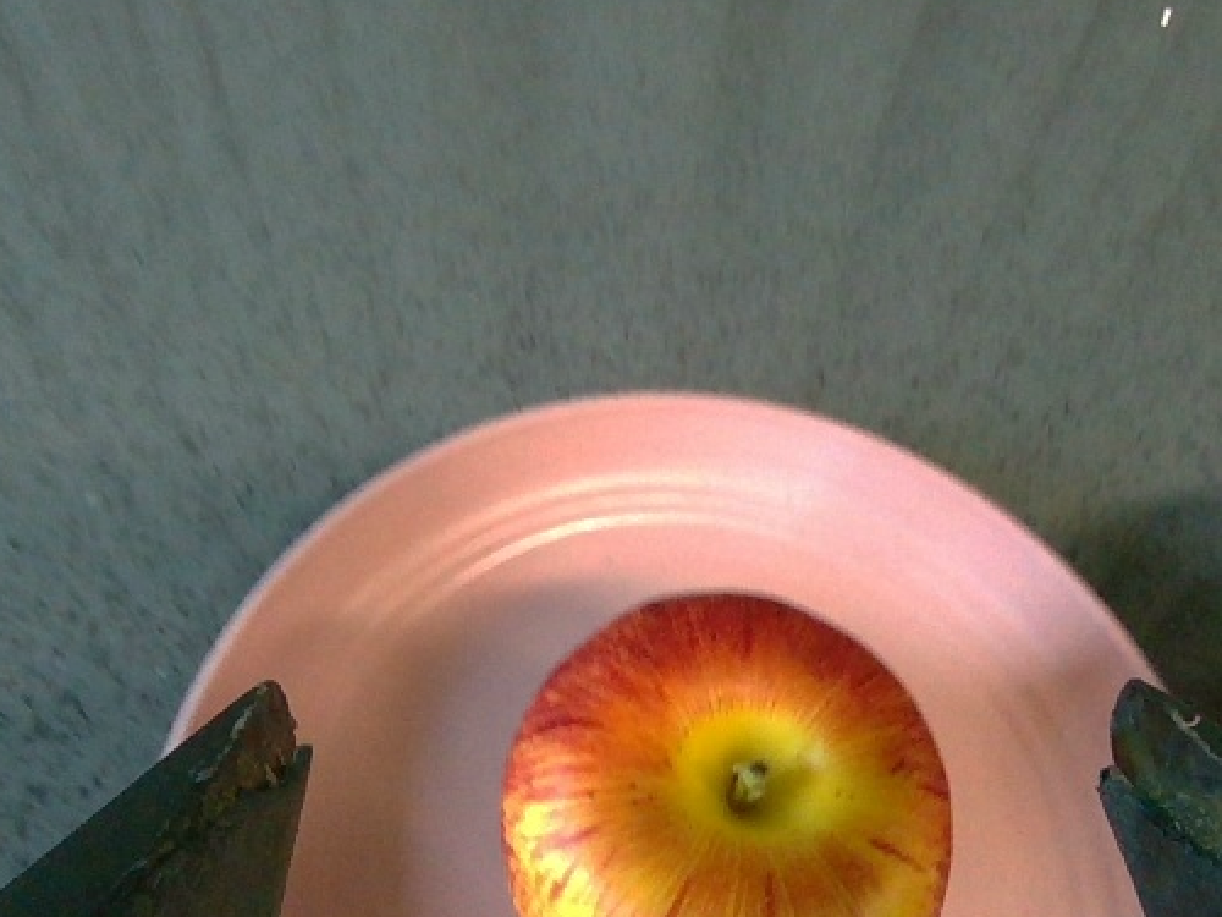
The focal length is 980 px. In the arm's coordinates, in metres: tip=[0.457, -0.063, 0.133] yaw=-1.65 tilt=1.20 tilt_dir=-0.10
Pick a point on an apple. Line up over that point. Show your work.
Apple: at (727, 825)
Spot straight below the gripper: (645, 825)
Gap right in the image ≈ 0.011 m
Gap up in the image ≈ 0.001 m
Image right, in the arm's axes = (cos(yaw), sin(yaw)) = (cos(-1.65), sin(-1.65)) = (-0.079, -0.997)
Image up, in the arm's axes = (-sin(yaw), cos(yaw)) = (0.997, -0.079)
Move = gap right × image right + gap up × image up = 0.011 × (-0.079, -0.997) + 0.001 × (0.997, -0.079) = (0.000, -0.011) m
New position = tip + move = (0.457, -0.063) + (0.000, -0.011) = (0.457, -0.074) m
Distance to move = √(0.000² + (-0.011)²) = 0.011 m
Lined up to begin with (within 0.02 m)? 0.011 < 0.02, so yes
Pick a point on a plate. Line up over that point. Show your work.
Plate: at (553, 526)
Spot straight below the gripper: (645, 825)
Gap right in the image ≈ -0.014 m
Gap up in the image ≈ 0.087 m
Image right, in the arm's axes = (cos(yaw), sin(yaw)) = (cos(-1.65), sin(-1.65)) = (-0.079, -0.997)
Image up, in the arm's axes = (-sin(yaw), cos(yaw)) = (0.997, -0.079)
Move = gap right × image right + gap up × image up = -0.014 × (-0.079, -0.997) + 0.087 × (0.997, -0.079) = (0.088, 0.007) m
New position = tip + move = (0.457, -0.063) + (0.088, 0.007) = (0.545, -0.056) m
Distance to move = √(0.088² + 0.007²) = 0.088 m
Lined up to begin with (within 0.02 m)? 0.088 ≥ 0.02, so no
